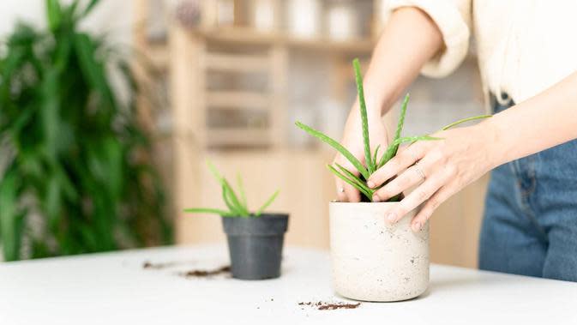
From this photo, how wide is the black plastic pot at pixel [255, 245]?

0.10 m

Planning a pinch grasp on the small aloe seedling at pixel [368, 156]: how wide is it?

0.22 m

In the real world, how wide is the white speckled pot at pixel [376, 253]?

0.14 m

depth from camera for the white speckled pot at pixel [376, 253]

1.24 m

